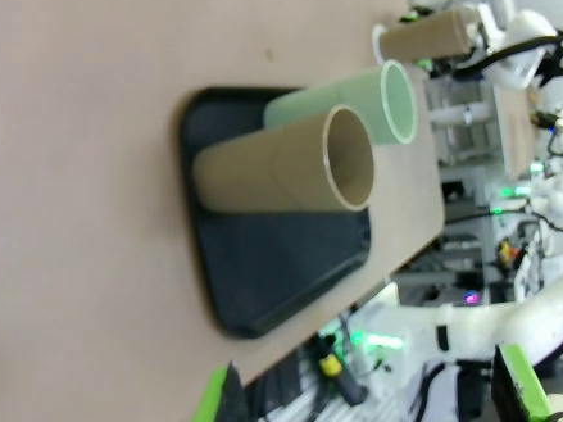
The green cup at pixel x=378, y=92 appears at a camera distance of 44.7 centimetres.
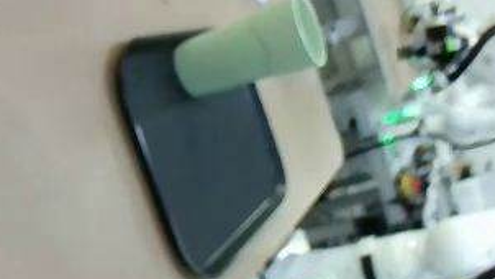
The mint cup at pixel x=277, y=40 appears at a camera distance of 62.7 centimetres.
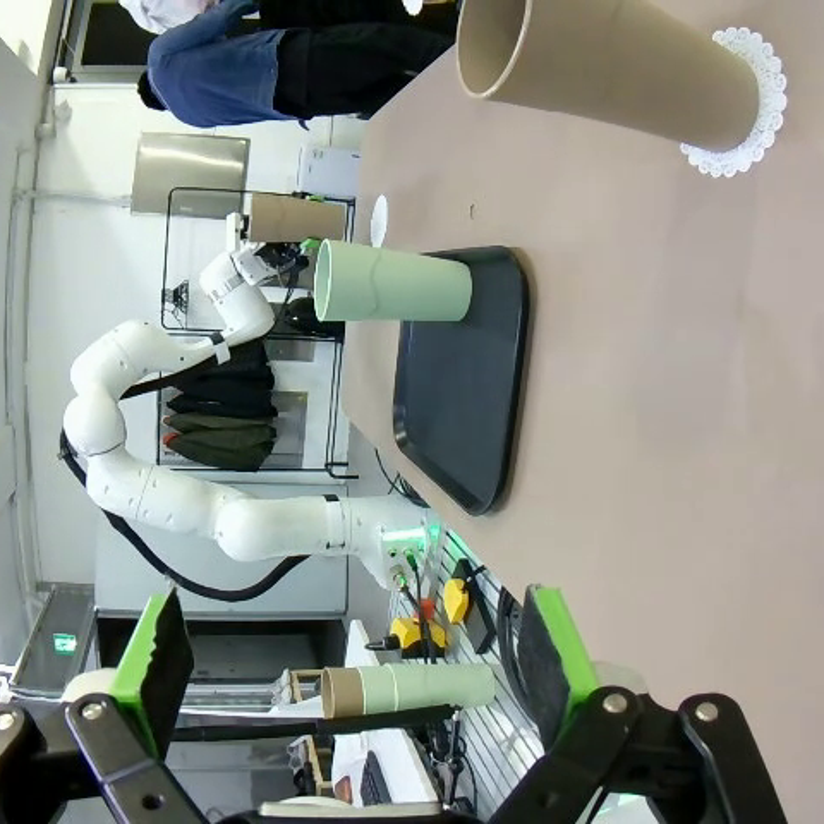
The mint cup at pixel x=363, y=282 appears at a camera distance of 60.5 centimetres.
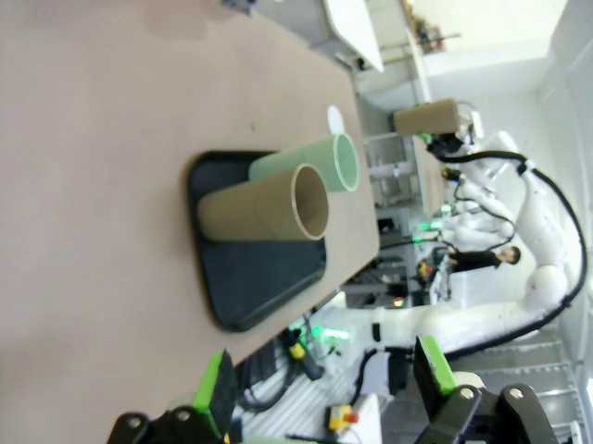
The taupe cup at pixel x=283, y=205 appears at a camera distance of 35.0 centimetres.
